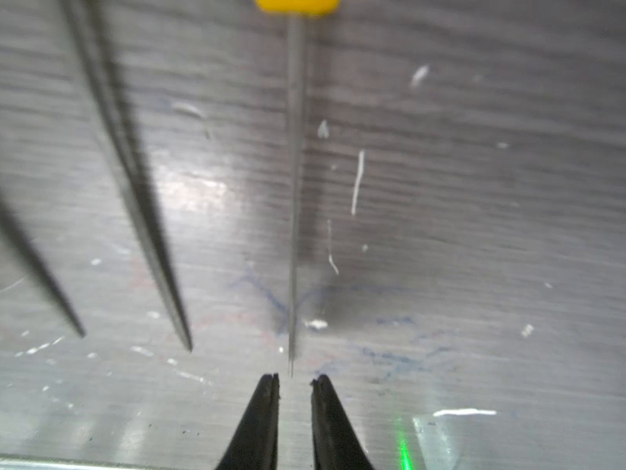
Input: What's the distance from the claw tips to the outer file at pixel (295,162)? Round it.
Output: around 7 cm
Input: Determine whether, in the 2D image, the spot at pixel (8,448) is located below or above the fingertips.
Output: below
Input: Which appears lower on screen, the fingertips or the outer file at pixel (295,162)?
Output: the fingertips
